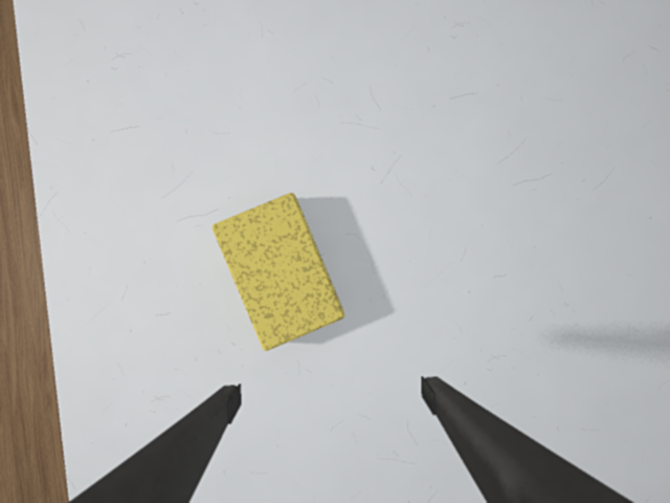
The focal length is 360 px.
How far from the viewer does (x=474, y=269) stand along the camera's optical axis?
271 millimetres

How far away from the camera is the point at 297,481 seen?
0.266m

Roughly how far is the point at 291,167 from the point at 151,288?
0.449 feet

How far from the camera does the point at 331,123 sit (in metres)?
0.267

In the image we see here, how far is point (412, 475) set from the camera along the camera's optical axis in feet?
0.882

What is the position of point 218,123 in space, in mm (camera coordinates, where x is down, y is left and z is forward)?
(-95, 86, 265)

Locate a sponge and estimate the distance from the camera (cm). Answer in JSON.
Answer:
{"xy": [278, 271], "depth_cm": 23.9}

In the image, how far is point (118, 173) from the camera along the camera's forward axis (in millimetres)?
263

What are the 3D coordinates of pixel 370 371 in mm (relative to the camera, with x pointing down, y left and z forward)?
(90, -26, 268)

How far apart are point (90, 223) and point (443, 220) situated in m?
0.261

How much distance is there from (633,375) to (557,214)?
0.450 feet

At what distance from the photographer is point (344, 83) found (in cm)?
26.8

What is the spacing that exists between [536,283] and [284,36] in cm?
26.6

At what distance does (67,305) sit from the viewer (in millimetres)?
261

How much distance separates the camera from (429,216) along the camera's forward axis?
0.270 m
